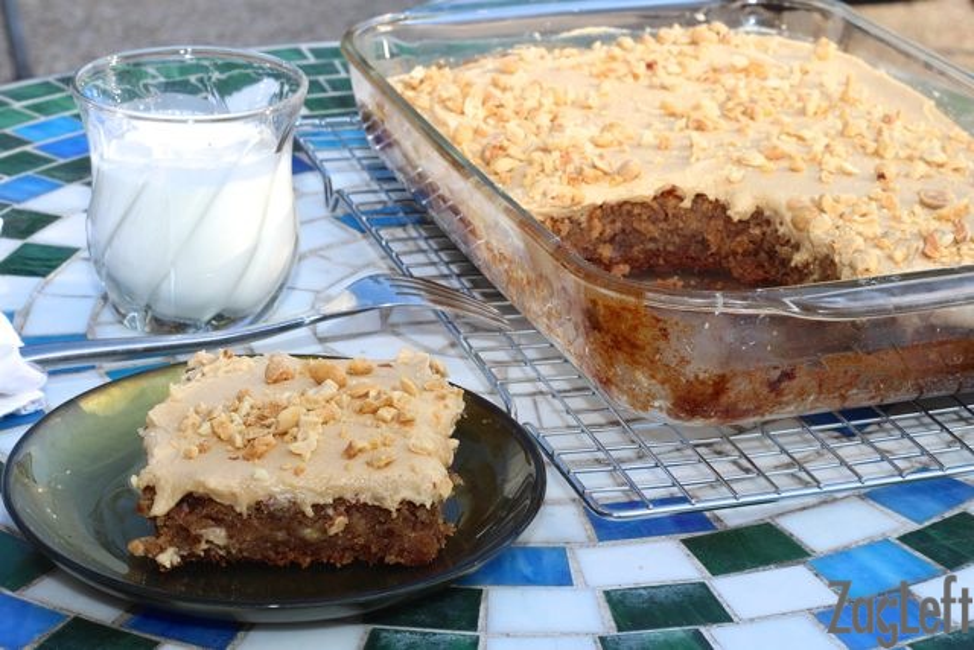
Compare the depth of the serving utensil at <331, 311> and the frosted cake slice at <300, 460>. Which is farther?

The more distant is the serving utensil.

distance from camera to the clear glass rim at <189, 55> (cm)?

75.7cm.

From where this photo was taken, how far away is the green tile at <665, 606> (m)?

The depth is 0.578m.

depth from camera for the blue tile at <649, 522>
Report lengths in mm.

Roughly 618mm.

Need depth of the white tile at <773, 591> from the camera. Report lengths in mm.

It's 586mm away.

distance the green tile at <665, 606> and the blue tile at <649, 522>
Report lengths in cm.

About 4.4cm, straight-line.

